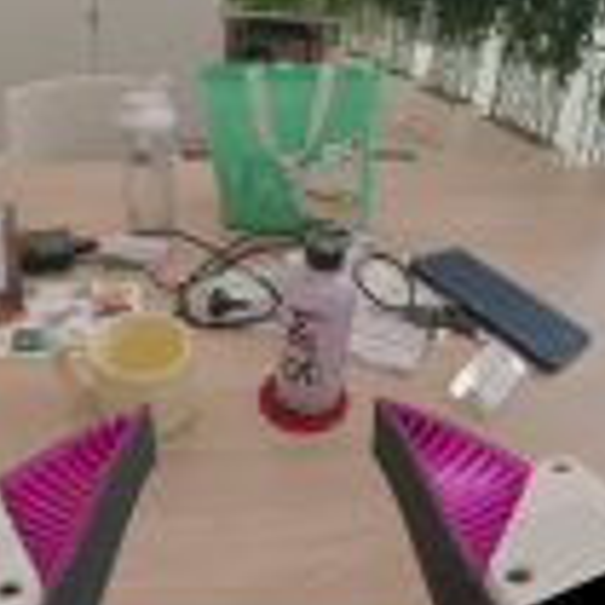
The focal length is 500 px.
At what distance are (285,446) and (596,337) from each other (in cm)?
46.0

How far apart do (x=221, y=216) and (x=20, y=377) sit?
1.392 ft

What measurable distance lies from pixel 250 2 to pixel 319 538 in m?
2.84

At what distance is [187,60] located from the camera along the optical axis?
103.61 inches

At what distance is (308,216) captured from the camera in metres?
0.76

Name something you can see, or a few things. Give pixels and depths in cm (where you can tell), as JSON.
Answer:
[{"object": "yellow cup", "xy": [141, 348], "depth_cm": 46.7}, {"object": "clear bottle", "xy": [314, 331]}, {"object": "dark tablet", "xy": [504, 308], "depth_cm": 63.9}, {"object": "green bag", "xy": [290, 141], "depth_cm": 70.3}]

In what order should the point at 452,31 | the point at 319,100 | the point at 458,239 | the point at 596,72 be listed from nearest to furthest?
the point at 319,100 < the point at 458,239 < the point at 596,72 < the point at 452,31

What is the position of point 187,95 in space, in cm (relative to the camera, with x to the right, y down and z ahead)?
(-68.0, -121.8, 274.8)

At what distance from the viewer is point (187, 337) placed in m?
0.44

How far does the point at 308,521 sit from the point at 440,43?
152.45 inches

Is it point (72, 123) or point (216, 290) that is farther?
point (72, 123)

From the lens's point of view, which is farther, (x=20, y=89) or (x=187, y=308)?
(x=20, y=89)

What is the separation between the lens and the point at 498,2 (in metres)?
2.79

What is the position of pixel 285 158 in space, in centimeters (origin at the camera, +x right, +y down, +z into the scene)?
(-2.4, -20.9, 71.4)

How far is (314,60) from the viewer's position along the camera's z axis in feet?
9.69

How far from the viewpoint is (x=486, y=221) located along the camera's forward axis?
0.92 metres

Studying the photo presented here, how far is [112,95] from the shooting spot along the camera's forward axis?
101.2 cm

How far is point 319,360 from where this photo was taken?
446 mm
